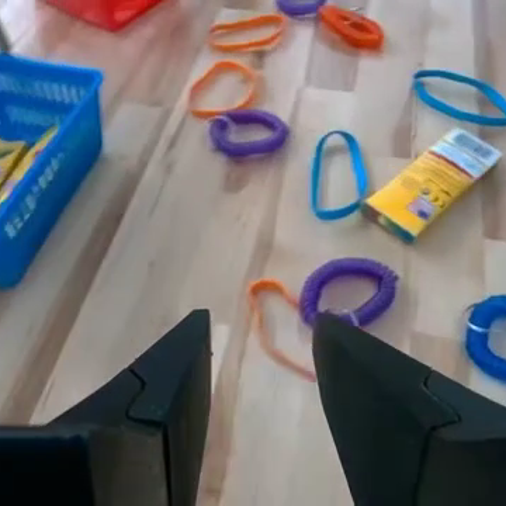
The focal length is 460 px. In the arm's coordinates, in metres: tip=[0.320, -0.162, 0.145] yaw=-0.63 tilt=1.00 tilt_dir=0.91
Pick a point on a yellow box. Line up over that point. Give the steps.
Yellow box: at (433, 179)
Going straight down, the gripper lands at: (231, 465)
Offset right in the picture: about 0.125 m
Offset up in the picture: about 0.156 m
Picture right, in the arm's axes = (cos(yaw), sin(yaw)) = (cos(-0.63), sin(-0.63)) = (0.808, -0.589)
Picture up, in the arm's axes = (-sin(yaw), cos(yaw)) = (0.589, 0.808)
Move = offset right * picture right + offset up * picture up = 0.125 * (0.808, -0.589) + 0.156 * (0.589, 0.808) = (0.193, 0.052) m
Target = tip + move = (0.320, -0.162) + (0.193, 0.052) = (0.513, -0.110) m
Distance to move = sqrt(0.193^2 + 0.052^2) = 0.200 m
Lined up already (within 0.02 m)? 0.200 >= 0.02, so no
